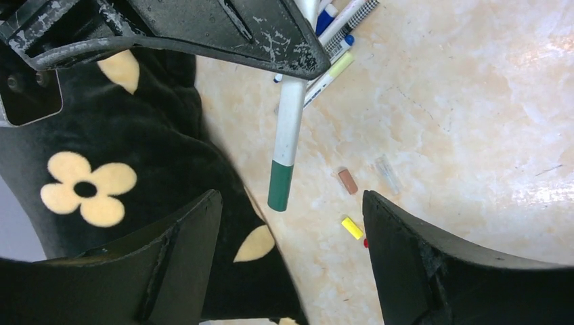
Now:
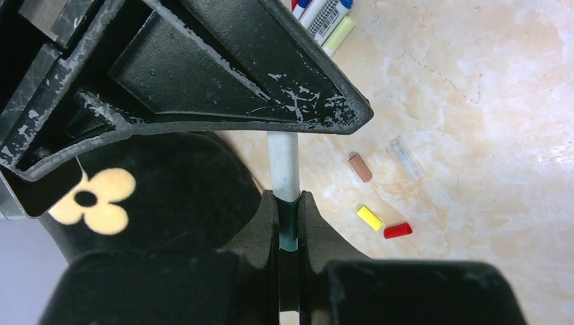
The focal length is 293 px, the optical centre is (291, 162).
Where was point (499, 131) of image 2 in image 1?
[465, 155]
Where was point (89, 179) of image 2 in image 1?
[91, 170]
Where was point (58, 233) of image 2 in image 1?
[47, 222]
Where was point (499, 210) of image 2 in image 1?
[462, 223]
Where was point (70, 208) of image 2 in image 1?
[67, 197]
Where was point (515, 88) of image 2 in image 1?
[477, 121]
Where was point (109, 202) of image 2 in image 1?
[109, 194]
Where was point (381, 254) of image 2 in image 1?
[359, 263]
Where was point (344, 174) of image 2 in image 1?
[332, 187]
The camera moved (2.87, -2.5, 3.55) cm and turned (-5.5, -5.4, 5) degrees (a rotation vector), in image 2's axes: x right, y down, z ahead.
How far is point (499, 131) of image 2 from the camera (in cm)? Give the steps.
Match in image 1: (465, 155)
Lens distortion: small
Corrected for the turn = (465, 155) rotated by (5.5, 5.4, -5) degrees = (504, 108)
Disparity in y = 108 - 131 = -23 px
Pixels from centre = 108 - 162 = -54 px
Depth = (focal length · move down - pixels from centre · move ahead) / disparity = (293 · (-2.5) - (-54) · 3.55) / (-23) = (-732.5 - (-191.7)) / (-23) = -540.8 / (-23) = 23.5 cm
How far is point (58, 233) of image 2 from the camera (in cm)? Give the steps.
Match in image 1: (47, 222)
Lens distortion: small
Corrected for the turn = (47, 222) rotated by (5.5, 5.4, -5) degrees = (98, 208)
Disparity in x = 98 - 58 = 40 px
Pixels from centre = 98 - 291 = -193 px
Depth = (focal length · move right - pixels from centre · move ahead) / disparity = (293 · 2.87 - (-193) · 3.55) / 40 = (840.91 - (-685.15)) / 40 = 1526.06 / 40 = 38.2 cm
